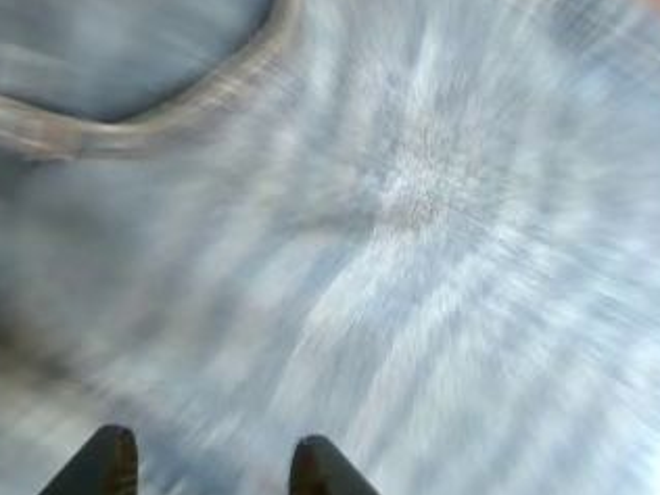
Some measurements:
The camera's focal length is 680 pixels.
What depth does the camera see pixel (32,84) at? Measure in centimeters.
19.8
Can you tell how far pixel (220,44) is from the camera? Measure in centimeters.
20.8
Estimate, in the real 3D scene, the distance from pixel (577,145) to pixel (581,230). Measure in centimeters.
2.9
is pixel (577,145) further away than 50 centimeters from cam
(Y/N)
N
